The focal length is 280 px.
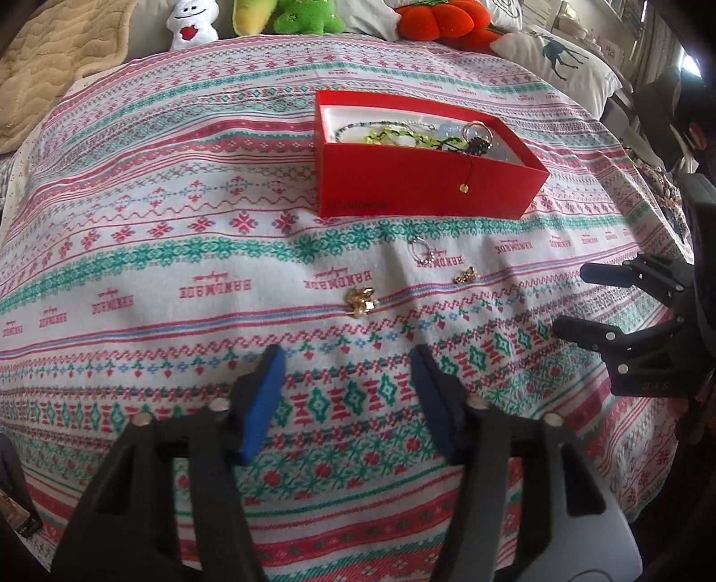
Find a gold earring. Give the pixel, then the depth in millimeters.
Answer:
(363, 303), 152 millimeters

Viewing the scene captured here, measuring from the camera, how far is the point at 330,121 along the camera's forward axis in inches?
7.21

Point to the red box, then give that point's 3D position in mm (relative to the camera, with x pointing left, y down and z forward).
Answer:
(421, 184), at (-49, -64, 167)

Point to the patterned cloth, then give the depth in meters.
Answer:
(179, 233), 0.147 meters

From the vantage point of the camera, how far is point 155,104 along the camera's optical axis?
250mm

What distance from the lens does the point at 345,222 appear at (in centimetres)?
17.8

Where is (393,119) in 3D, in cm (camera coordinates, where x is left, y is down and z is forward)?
(-3.9, -13.4, 19.6)

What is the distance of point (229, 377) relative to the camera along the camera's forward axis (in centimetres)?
11.8

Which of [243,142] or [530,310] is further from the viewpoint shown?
[243,142]

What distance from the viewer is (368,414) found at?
11.9cm

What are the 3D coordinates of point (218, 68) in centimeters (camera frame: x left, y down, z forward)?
(18.6, -31.1, 27.8)

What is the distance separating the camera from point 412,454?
0.351 feet

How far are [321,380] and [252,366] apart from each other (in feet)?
0.111

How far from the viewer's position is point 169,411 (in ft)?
0.342

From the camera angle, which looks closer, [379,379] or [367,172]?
[379,379]

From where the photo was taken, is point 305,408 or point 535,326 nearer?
point 305,408

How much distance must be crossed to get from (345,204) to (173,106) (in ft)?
0.783

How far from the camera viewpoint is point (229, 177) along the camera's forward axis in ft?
0.570

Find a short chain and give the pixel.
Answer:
[421,251]

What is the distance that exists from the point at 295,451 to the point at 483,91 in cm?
54.9

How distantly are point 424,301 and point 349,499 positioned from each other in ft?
0.367
